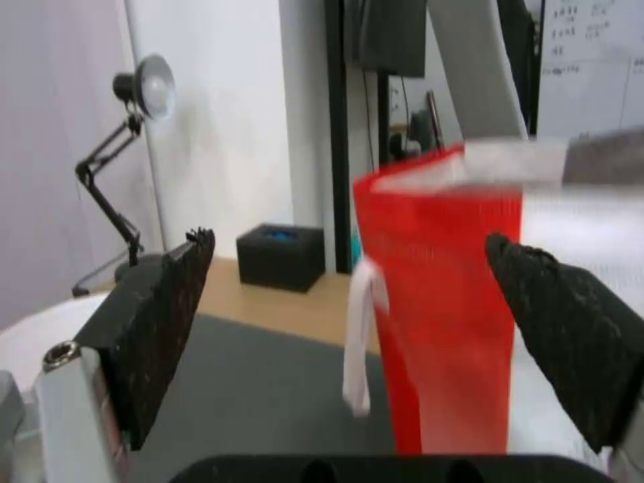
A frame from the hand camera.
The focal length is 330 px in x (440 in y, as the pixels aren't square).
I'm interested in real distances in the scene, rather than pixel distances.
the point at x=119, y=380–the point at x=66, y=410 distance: 1.2 centimeters
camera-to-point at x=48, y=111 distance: 111.7 centimeters
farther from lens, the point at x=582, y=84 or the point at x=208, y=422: the point at x=582, y=84
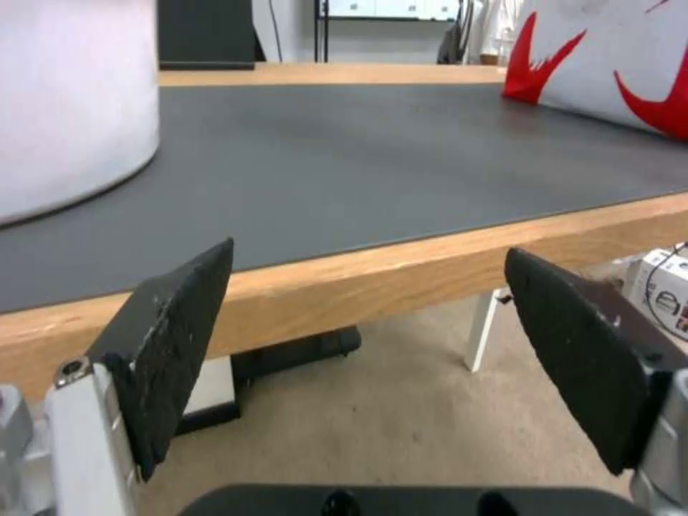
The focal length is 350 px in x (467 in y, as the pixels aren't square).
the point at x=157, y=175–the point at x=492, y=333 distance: 138.8 centimeters
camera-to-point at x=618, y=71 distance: 37.2 centimeters
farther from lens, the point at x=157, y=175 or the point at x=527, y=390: the point at x=527, y=390
